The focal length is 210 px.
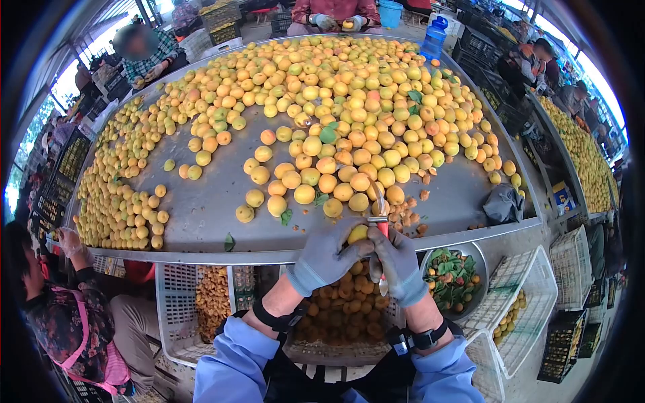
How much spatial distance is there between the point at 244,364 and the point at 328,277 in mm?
207

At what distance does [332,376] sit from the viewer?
2.096 ft

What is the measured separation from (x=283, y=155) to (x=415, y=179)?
0.36m

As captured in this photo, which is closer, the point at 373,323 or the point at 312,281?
the point at 312,281

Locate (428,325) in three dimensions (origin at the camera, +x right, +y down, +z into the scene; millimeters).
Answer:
(174, 182, 267)

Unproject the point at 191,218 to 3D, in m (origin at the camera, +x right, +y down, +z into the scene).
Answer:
(-0.355, 0.011, 0.487)

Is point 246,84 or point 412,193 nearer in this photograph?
point 412,193

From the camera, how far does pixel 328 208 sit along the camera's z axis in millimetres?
444

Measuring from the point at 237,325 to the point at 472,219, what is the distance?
1.972ft

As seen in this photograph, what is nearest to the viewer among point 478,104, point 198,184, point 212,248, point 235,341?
point 235,341

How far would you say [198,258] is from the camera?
397 mm

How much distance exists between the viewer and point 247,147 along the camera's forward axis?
0.56 m

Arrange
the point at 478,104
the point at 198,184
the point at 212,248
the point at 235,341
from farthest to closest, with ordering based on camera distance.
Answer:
1. the point at 478,104
2. the point at 198,184
3. the point at 212,248
4. the point at 235,341

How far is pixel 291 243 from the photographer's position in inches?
17.97

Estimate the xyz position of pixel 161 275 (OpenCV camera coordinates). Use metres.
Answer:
(-0.600, 0.232, 0.582)

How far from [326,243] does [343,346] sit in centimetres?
50.1

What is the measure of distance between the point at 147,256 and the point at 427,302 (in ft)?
2.15

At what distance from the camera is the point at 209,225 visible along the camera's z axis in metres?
0.48

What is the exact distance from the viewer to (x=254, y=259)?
15.72 inches

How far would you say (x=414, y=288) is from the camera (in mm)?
273

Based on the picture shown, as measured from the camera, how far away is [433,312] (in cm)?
26.8

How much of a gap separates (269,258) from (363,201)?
0.754 feet

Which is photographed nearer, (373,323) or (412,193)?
(412,193)
